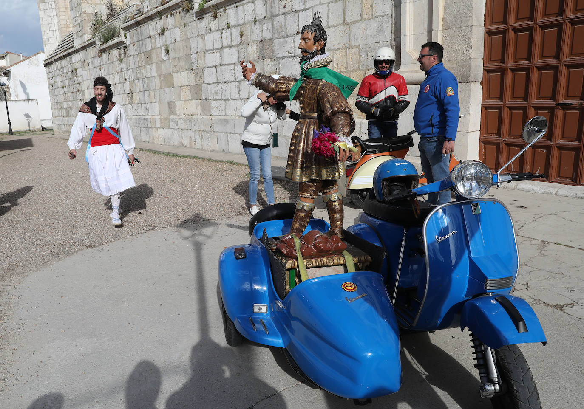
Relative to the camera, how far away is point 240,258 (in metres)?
2.82

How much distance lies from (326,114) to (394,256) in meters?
1.09

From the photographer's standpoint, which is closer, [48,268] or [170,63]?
[48,268]

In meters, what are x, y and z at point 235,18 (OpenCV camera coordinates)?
(-1.49, -4.90, 11.23)

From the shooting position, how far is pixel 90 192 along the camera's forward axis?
7953 mm

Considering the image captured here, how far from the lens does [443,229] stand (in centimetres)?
218

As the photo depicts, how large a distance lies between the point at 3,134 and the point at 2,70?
20.7 metres

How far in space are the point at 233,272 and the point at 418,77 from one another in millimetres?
5538

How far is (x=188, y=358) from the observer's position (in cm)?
269

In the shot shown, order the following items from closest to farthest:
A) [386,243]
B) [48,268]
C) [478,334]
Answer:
[478,334] < [386,243] < [48,268]

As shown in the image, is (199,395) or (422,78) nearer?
(199,395)

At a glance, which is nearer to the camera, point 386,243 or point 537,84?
point 386,243

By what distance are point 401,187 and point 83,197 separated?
635cm

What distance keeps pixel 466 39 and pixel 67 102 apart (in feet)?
79.0

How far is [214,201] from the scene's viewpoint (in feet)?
22.0

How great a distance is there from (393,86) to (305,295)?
14.0ft

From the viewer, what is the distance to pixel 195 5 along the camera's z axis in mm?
12352

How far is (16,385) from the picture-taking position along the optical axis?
2.46 meters

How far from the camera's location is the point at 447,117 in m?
4.46

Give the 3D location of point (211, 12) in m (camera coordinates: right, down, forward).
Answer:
(-2.25, -5.38, 11.98)

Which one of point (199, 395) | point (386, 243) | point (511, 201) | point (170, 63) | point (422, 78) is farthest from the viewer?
point (170, 63)

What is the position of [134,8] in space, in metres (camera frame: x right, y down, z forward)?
(-5.89, -7.32, 15.95)

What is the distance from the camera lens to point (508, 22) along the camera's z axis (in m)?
6.37
